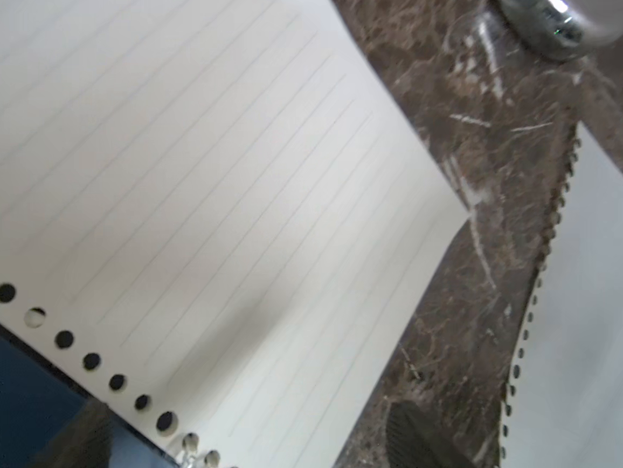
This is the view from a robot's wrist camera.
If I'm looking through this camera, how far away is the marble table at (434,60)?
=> The estimated depth of the marble table at (434,60) from the camera is 0.180 metres.
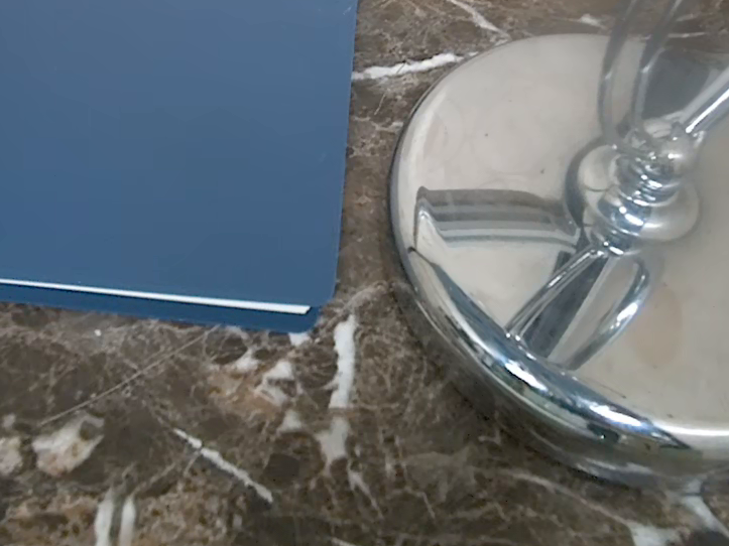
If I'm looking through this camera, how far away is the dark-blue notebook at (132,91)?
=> The estimated depth of the dark-blue notebook at (132,91) from the camera is 0.222 metres.
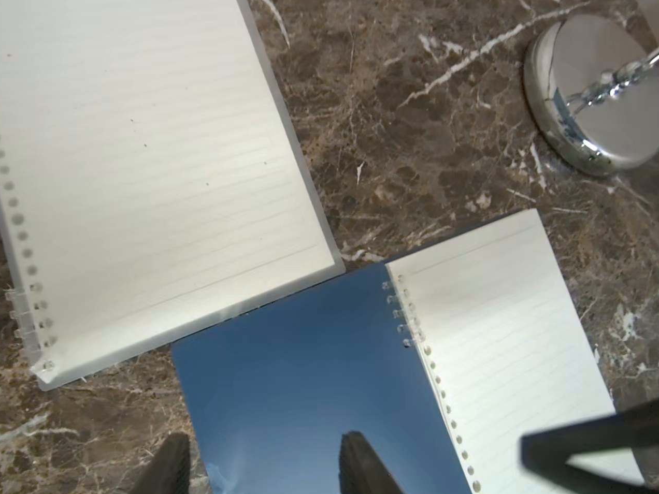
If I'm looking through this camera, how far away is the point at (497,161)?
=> The estimated depth of the point at (497,161) from the camera is 0.325 metres.
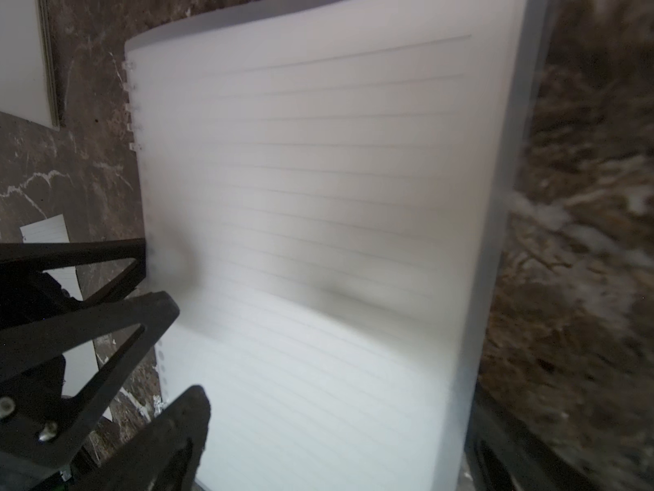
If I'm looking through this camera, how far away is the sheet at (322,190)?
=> The estimated depth of the sheet at (322,190) from the camera is 0.109 metres.
